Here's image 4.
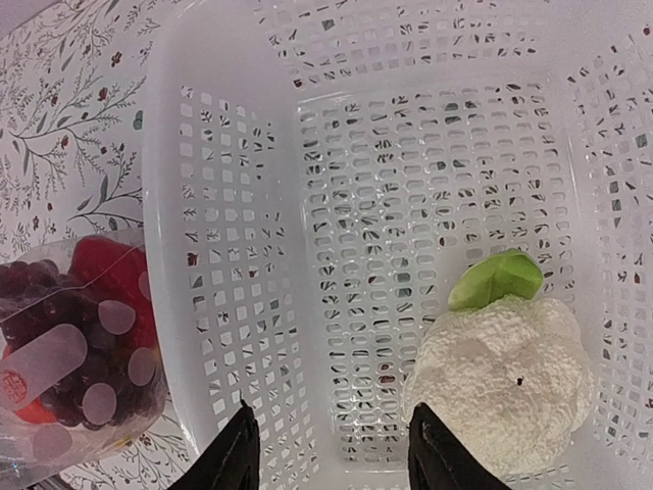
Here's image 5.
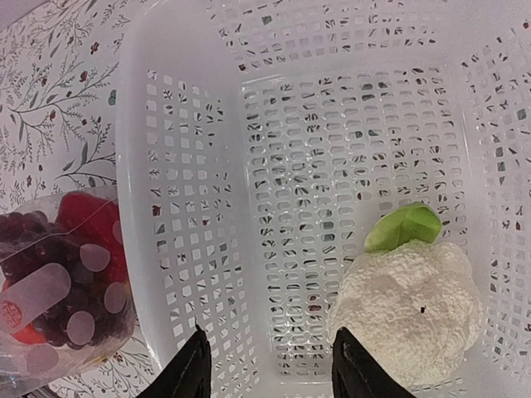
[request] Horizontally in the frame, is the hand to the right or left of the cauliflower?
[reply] Left.
